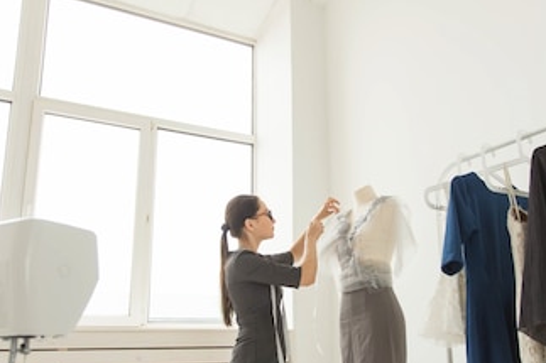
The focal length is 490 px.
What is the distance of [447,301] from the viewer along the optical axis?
1.54 meters

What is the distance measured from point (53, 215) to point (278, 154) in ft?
4.80

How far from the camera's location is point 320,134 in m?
3.33

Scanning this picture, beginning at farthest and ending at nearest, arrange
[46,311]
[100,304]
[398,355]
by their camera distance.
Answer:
[100,304]
[398,355]
[46,311]

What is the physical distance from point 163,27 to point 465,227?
3.03 metres

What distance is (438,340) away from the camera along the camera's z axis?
1535mm

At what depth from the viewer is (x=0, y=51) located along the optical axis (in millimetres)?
3284

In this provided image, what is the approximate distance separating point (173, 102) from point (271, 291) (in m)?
2.16

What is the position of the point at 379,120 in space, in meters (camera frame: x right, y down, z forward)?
(0.61, -0.33, 2.82)

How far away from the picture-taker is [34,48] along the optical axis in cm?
330

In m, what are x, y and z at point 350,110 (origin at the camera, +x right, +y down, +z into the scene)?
(0.50, -0.43, 3.12)

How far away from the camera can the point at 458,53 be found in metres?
2.28

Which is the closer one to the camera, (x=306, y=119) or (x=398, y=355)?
(x=398, y=355)

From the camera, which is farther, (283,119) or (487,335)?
(283,119)

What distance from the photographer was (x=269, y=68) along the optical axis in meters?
3.71

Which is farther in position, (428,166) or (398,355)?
(428,166)

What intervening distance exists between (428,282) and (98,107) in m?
2.40

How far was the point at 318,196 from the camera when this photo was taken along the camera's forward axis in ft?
10.4

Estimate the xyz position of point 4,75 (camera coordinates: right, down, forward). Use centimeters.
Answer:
(-165, -64, 323)

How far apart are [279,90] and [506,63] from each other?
1.74 metres

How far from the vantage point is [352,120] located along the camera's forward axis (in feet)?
10.1

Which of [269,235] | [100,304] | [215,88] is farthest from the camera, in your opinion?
[215,88]

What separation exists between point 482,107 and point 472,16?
455mm
